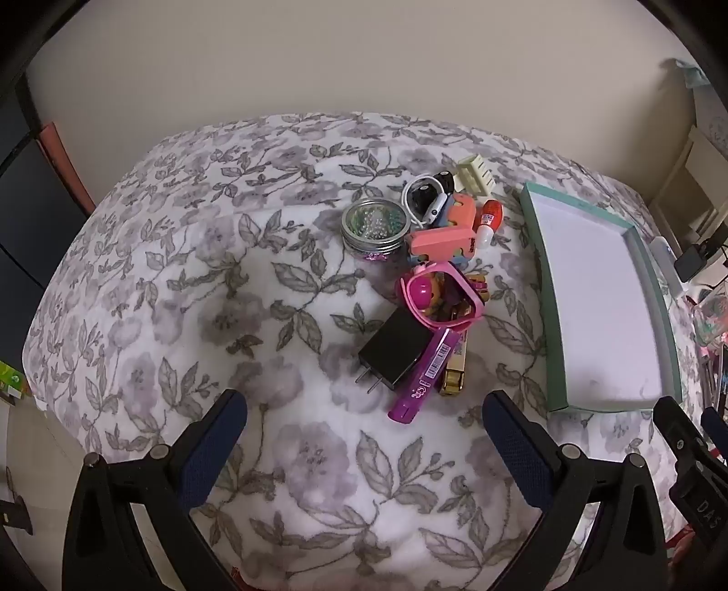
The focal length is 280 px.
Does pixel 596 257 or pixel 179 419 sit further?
pixel 596 257

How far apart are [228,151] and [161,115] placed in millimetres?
412

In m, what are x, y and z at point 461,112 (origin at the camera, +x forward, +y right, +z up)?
(0.421, 0.194, 0.393)

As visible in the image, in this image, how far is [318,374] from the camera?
0.744 ft

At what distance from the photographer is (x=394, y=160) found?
14.36 inches

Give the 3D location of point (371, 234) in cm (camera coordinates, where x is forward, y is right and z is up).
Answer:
(26.6, 0.8, 7.6)

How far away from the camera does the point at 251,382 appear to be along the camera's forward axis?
224mm

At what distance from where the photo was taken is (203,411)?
0.689 ft

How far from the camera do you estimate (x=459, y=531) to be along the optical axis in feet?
0.522

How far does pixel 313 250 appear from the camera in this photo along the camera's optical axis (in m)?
0.289

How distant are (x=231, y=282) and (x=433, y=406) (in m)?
0.232

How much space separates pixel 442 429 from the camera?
202 mm

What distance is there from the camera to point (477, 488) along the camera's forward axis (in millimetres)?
176

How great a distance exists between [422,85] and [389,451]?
1.921 feet

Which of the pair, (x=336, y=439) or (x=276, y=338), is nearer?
(x=336, y=439)

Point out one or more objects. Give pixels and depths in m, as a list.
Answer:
- red-and-white bottle (488,220): 0.280 m
- gold box (455,377): 0.205 m
- flowered blanket (182,282): 0.277 m
- pink block (443,240): 0.244 m
- black charger (396,350): 0.207 m
- purple tube (423,377): 0.196 m

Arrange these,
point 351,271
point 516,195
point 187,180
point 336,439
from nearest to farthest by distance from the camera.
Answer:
point 336,439
point 351,271
point 516,195
point 187,180

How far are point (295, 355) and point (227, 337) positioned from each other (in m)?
0.073
